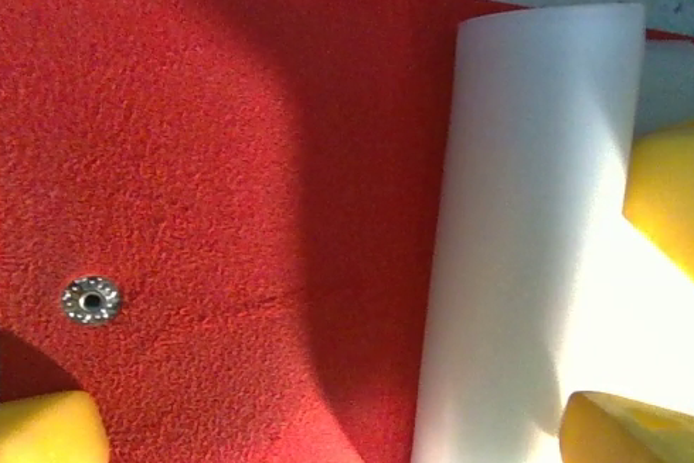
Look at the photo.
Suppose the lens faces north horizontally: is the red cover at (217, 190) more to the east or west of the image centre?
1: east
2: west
2
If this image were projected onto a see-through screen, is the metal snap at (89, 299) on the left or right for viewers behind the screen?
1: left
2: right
2
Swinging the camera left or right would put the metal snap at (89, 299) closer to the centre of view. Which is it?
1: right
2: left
2
